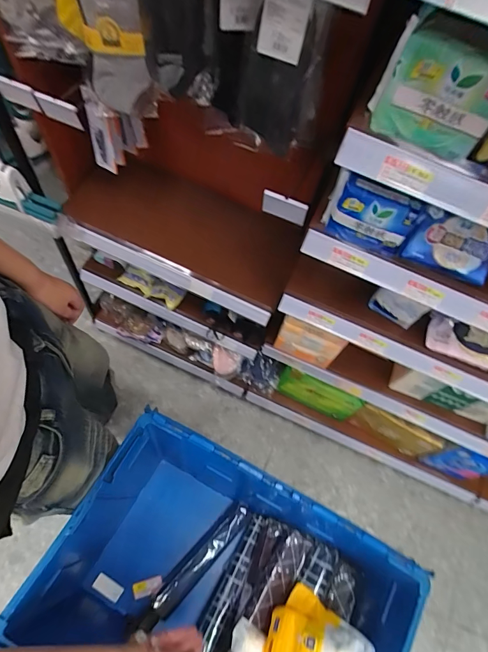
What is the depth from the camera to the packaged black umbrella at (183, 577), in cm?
80.5
